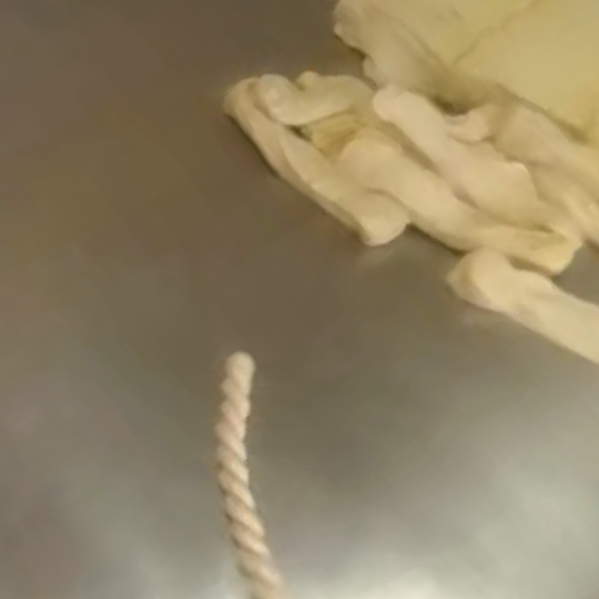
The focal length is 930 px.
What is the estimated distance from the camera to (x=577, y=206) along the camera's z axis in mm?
599

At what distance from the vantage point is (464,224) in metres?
0.58

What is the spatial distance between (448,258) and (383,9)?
0.734ft

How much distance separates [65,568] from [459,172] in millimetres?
346

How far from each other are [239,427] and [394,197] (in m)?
0.19

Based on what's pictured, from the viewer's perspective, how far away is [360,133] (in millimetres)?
604

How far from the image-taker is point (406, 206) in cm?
58.9

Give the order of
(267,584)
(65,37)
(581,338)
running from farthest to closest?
(65,37) > (581,338) > (267,584)

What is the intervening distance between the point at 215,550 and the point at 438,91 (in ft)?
1.19

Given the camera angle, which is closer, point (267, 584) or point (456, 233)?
point (267, 584)

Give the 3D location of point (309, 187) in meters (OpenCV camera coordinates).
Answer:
(0.006, -0.071, 0.593)

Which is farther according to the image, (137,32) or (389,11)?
(137,32)

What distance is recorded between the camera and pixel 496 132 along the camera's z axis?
0.63 m

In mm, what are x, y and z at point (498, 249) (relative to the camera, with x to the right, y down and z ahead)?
(122, -31, 569)

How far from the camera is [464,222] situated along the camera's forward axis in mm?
580

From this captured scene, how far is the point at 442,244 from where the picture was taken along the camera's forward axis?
58.8 centimetres

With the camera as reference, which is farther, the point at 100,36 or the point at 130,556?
the point at 100,36

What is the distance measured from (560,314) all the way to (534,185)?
0.10 metres

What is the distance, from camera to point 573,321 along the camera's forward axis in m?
0.56

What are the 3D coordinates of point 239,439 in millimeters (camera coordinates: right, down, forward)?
(-31, 73, 494)

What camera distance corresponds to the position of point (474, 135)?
0.63 meters

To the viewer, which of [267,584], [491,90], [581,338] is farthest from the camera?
[491,90]

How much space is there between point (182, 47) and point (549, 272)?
612 millimetres
